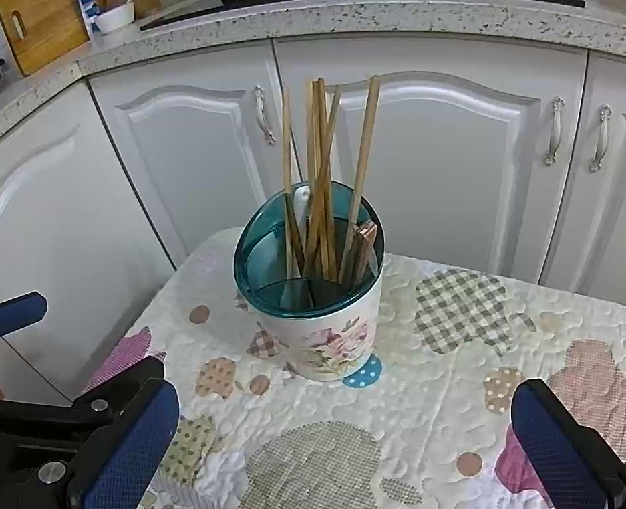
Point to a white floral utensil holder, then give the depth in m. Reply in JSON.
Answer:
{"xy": [319, 322], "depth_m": 0.293}

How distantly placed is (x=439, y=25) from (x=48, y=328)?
2.885 feet

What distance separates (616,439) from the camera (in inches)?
10.20

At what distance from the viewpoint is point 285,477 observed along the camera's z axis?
1.007ft

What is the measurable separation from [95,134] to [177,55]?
29.6 cm

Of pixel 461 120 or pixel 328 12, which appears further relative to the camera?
pixel 461 120

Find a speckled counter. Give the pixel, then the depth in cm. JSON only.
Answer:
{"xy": [403, 21], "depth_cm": 44.5}

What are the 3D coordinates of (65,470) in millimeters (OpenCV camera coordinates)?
(-54, 45, 67)

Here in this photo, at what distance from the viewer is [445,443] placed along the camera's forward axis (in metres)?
0.304

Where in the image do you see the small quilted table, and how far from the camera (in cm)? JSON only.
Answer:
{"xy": [436, 436], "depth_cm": 31.0}

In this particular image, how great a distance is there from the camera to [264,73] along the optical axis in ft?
1.947

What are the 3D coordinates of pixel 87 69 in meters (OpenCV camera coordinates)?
(-0.451, -0.368, 0.672)

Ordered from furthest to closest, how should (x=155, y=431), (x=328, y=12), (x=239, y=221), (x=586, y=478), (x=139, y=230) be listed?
(x=139, y=230), (x=239, y=221), (x=328, y=12), (x=155, y=431), (x=586, y=478)

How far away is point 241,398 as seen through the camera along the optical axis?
371mm

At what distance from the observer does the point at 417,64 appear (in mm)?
503

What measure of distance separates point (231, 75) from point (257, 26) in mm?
117

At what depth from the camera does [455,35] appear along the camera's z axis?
0.450m

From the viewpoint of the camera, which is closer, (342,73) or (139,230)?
(342,73)

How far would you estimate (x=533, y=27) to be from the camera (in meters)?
0.384

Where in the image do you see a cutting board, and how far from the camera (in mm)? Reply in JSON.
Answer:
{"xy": [45, 8], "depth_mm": 765}

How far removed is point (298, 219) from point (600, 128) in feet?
1.445
